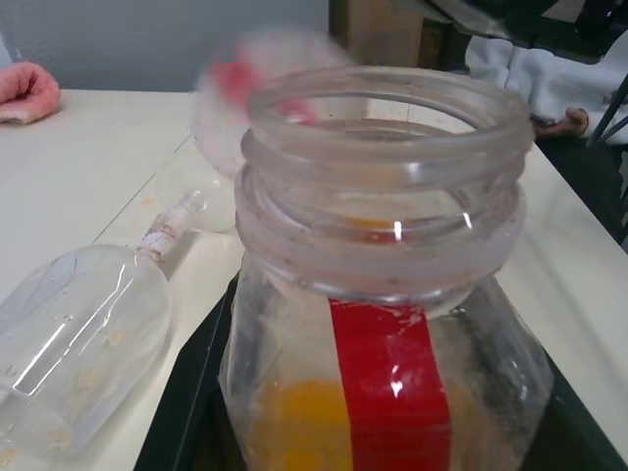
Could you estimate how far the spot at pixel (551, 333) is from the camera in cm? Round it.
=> The camera is separated from the spot at pixel (551, 333) by 24 centimeters.
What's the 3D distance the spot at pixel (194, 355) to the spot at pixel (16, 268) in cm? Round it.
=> Going straight from the spot at pixel (194, 355) to the spot at pixel (16, 268) covers 31 centimeters.
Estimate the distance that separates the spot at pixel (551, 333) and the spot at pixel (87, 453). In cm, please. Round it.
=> In the real scene, the spot at pixel (551, 333) and the spot at pixel (87, 453) are separated by 27 centimeters, point to point.
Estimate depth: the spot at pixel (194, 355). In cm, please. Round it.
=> The spot at pixel (194, 355) lies at roughly 7 centimeters from the camera.
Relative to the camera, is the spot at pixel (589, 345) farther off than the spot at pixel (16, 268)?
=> No.
